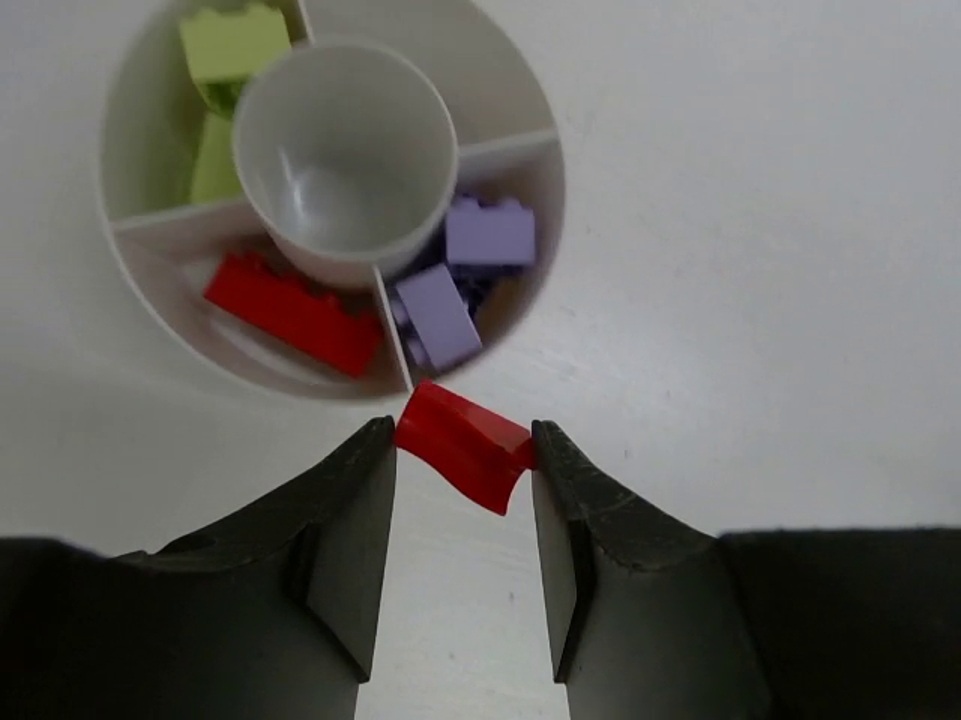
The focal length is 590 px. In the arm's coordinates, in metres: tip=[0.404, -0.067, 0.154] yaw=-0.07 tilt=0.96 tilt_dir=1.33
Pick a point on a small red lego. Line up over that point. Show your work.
Small red lego: at (278, 303)
Spot straight below the gripper: (461, 432)
Offset right in the image: about -0.052 m
Offset up in the image: about 0.043 m
Image right, in the arm's axes = (cos(yaw), sin(yaw)) = (cos(-0.07), sin(-0.07)) = (0.998, -0.070)
Image up, in the arm's axes = (-sin(yaw), cos(yaw)) = (0.070, 0.998)
Move = offset right * image right + offset up * image up = -0.052 * (0.998, -0.070) + 0.043 * (0.070, 0.998) = (-0.049, 0.047) m
Target = tip + move = (0.404, -0.067) + (-0.049, 0.047) = (0.355, -0.020) m
Length of the move = sqrt((-0.049)^2 + 0.047^2) = 0.068 m
Lined up before the move (within 0.02 m)? 0.068 >= 0.02, so no
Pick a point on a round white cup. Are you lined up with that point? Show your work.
Round white cup: at (346, 138)
Spot straight below the gripper: (461, 432)
Offset right in the image: about -0.030 m
Offset up in the image: about 0.107 m
Image right, in the arm's axes = (cos(yaw), sin(yaw)) = (cos(-0.07), sin(-0.07)) = (0.998, -0.070)
Image up, in the arm's axes = (-sin(yaw), cos(yaw)) = (0.070, 0.998)
Move = offset right * image right + offset up * image up = -0.030 * (0.998, -0.070) + 0.107 * (0.070, 0.998) = (-0.022, 0.109) m
Target = tip + move = (0.404, -0.067) + (-0.022, 0.109) = (0.382, 0.042) m
Length of the move = sqrt((-0.022)^2 + 0.109^2) = 0.111 m
Lined up (within 0.02 m)? 0.111 >= 0.02, so no
